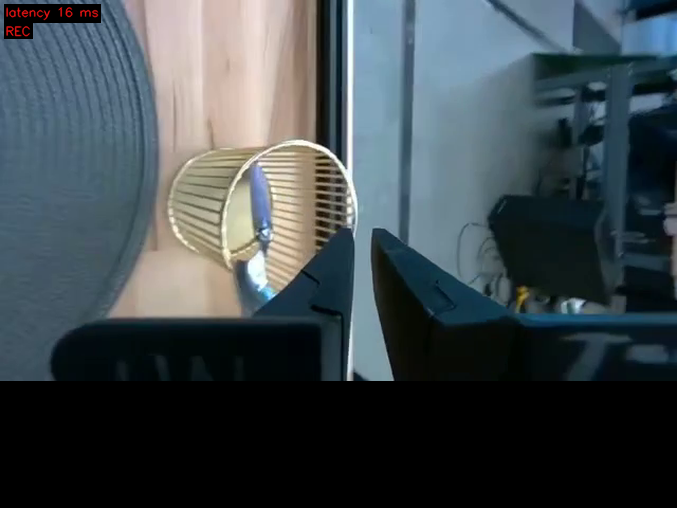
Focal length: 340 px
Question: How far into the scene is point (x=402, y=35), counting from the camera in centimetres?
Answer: 157

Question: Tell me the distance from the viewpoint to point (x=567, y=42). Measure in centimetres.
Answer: 276

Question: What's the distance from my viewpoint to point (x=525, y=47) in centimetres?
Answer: 234

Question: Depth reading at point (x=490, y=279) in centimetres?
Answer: 214

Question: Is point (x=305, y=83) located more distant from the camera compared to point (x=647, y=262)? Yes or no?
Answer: no

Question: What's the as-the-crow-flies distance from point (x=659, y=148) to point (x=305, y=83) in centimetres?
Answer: 252

